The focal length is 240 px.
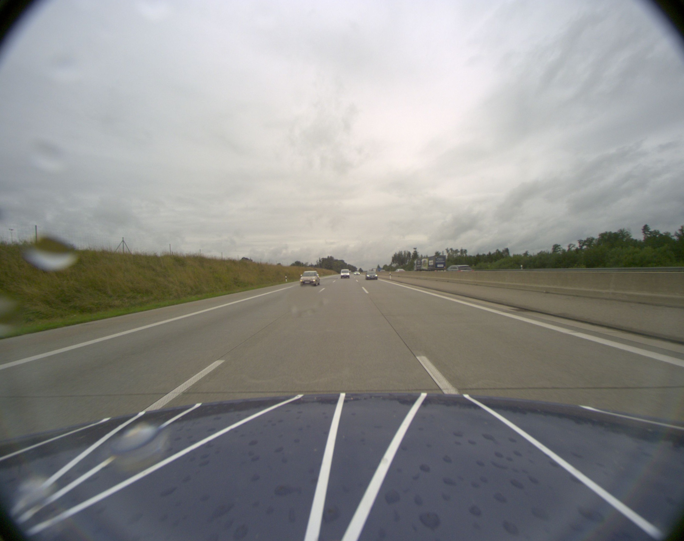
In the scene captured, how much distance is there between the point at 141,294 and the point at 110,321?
767 centimetres

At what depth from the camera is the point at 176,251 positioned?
24.4 meters

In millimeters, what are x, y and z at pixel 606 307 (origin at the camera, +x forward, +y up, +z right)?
(7380, -1049, 8094)

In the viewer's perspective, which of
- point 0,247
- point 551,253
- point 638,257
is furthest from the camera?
point 551,253

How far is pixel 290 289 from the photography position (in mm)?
23058

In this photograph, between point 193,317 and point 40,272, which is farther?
point 40,272

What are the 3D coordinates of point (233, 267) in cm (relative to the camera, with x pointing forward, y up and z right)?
(3234, 75, -1480)

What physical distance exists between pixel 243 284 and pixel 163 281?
11.1m

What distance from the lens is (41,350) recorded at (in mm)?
5727

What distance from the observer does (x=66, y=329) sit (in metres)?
7.84

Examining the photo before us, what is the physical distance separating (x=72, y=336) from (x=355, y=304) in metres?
9.63

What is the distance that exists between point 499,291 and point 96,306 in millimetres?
20825

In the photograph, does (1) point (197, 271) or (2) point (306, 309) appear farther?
(1) point (197, 271)

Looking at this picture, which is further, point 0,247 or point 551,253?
point 551,253

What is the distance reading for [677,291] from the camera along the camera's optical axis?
6.13 metres

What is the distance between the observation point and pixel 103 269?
1517 centimetres

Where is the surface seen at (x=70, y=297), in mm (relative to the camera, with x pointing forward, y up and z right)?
(11721, -1176, -13293)

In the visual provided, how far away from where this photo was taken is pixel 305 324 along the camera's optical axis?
754cm

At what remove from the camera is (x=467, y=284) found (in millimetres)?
16822

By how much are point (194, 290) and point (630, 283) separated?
2487 centimetres

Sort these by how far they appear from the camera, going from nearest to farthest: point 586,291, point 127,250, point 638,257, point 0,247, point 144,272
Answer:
point 586,291
point 0,247
point 144,272
point 127,250
point 638,257

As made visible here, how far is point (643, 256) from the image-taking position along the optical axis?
38903 millimetres

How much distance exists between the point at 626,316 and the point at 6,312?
828 inches
